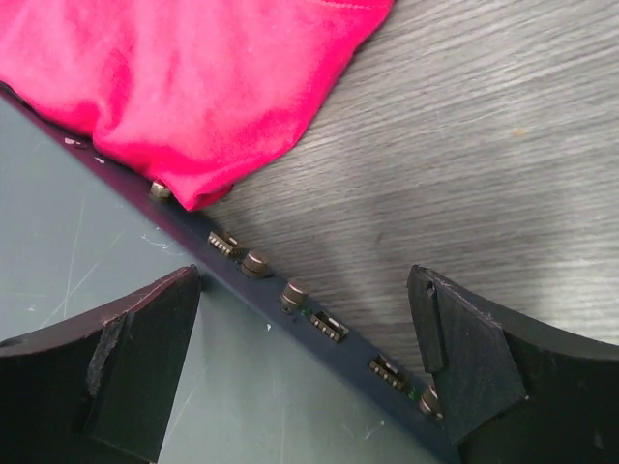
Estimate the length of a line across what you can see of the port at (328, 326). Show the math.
Actual size ≈ 1.6 cm
Edge pixels: (313, 315), (344, 337)
Size in pixels = √((344 − 313)² + (337 − 315)²) = 38 px
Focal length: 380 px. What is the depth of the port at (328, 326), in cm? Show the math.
Distance = focal length × actual size / size in pixels = 380 × 1.6 / 38 = 16.0 cm
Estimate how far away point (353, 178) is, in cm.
17.0
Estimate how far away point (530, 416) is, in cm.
6.9
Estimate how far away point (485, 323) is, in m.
0.09
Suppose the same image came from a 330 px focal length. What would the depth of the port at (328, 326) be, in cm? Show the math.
Distance = focal length × actual size / size in pixels = 330 × 1.6 / 38 = 13.9 cm
